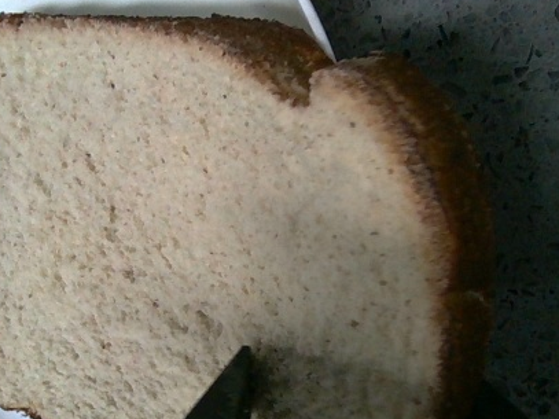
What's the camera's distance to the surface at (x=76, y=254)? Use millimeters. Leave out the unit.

129

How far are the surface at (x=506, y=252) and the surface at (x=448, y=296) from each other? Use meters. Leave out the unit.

0.042

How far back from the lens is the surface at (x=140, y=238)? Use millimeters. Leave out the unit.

115

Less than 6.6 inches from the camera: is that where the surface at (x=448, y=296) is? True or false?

true

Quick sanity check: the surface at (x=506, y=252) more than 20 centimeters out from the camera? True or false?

false

